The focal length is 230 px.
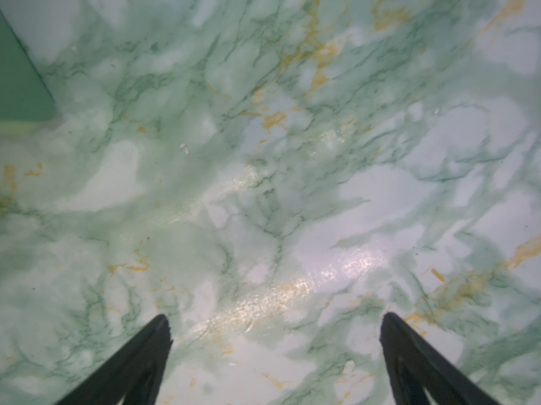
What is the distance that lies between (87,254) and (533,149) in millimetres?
264

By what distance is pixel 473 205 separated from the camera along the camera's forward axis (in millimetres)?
124

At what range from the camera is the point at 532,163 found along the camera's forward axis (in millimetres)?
117

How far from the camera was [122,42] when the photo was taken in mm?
116

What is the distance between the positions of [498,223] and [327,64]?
12.6 centimetres

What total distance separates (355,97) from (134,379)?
0.14 meters

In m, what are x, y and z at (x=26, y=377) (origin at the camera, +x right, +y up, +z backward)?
(-0.184, -0.124, -0.178)

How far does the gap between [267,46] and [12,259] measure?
0.20 metres

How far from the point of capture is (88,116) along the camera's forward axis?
12.7cm

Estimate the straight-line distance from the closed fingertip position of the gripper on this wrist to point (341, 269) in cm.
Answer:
6.2

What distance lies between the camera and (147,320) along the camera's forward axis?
157 mm

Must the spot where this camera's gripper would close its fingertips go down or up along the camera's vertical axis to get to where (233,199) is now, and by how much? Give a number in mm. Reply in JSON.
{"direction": "up", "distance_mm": 50}

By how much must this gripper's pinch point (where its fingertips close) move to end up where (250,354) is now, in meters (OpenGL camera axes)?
(-0.014, -0.050, -0.063)

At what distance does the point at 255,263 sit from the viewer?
142mm

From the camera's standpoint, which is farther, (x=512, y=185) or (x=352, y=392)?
(x=352, y=392)

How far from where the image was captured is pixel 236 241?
0.14 m

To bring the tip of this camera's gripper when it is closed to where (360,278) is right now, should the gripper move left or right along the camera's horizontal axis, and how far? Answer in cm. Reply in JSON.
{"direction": "right", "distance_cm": 5.5}

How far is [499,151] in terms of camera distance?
117mm

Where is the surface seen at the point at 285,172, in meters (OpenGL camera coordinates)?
(0.009, 0.016, -0.127)

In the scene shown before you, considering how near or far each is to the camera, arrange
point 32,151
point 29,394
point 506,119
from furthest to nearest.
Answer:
point 29,394 > point 32,151 > point 506,119

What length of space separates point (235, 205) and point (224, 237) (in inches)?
0.83

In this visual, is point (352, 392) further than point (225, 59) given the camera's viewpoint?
Yes

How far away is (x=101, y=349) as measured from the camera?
0.17 m

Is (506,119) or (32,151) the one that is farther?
(32,151)

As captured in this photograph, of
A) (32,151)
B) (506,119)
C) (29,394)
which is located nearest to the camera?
(506,119)

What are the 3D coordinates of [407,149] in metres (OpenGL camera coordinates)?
(0.073, 0.027, -0.120)
